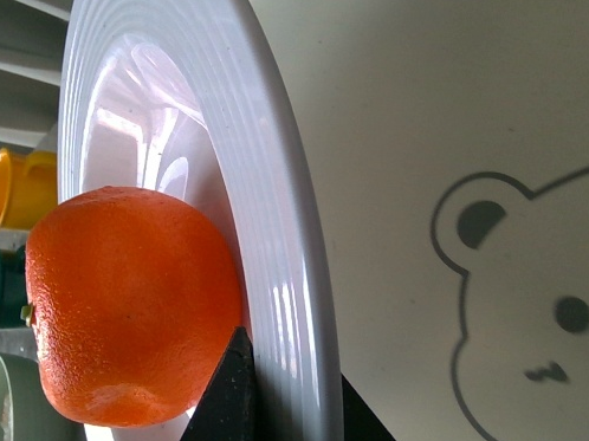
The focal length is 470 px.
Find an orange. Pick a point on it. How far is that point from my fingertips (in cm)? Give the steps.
Where the fingertips would meet: at (272, 340), depth ~ 10.0 cm
Orange: at (134, 289), depth ~ 11.7 cm
Ahead = object depth - fingertip depth = 11.7 - 10.0 = 1.7 cm
Right of the fingertips ~ -3.3 cm
Down from the fingertips ~ -0.9 cm
Straight-line distance = sqrt(ahead**2 + right**2 + down**2) = sqrt(1.7**2 + (-3.3)**2 + (-0.9)**2) = 3.8 cm
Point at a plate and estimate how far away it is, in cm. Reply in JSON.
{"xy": [176, 105], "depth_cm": 15.3}
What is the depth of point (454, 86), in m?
0.170
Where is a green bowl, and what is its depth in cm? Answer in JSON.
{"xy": [15, 377], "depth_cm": 36.0}
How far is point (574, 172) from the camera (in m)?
0.138
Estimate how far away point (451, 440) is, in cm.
15.6
